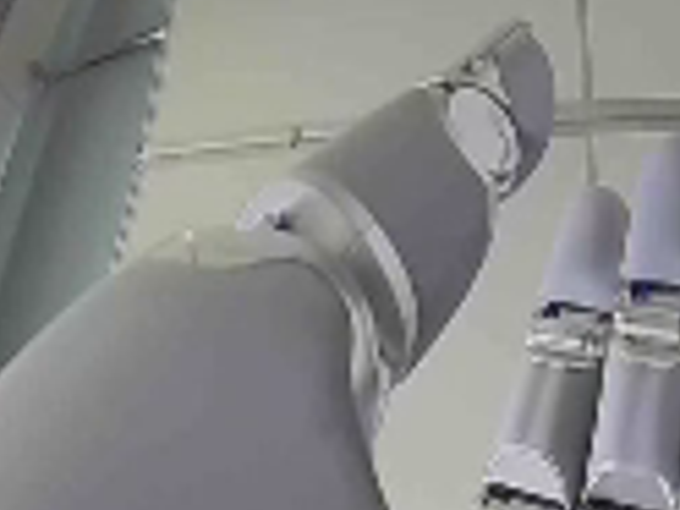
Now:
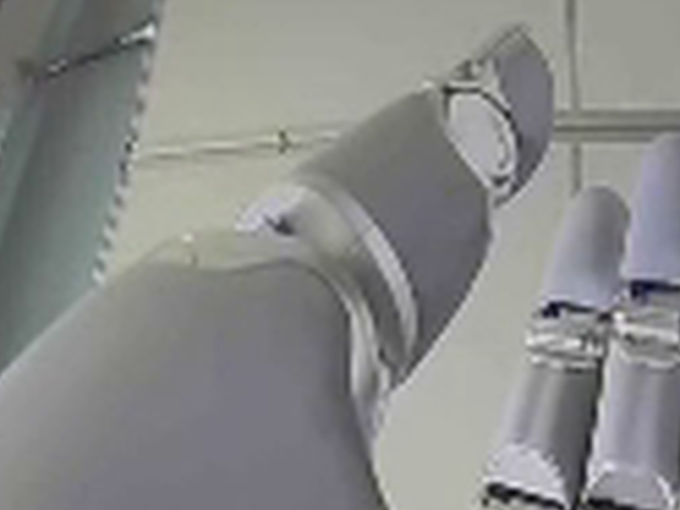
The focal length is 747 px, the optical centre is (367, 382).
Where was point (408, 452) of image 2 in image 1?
[407, 448]
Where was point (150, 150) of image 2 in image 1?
[161, 151]
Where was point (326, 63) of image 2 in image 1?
[338, 59]
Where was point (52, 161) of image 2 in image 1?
[64, 163]
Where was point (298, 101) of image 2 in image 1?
[311, 98]
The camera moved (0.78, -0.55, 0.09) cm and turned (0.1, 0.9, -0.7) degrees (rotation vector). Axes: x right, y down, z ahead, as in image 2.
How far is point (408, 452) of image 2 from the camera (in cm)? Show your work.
Match in image 1: (407, 448)
Lens distortion: too large to triangulate
Depth by eye ≈ 100.2 cm
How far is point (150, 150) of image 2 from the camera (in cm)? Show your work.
Match in image 1: (161, 151)
Lens distortion: too large to triangulate
Depth by eye ≈ 140.1 cm
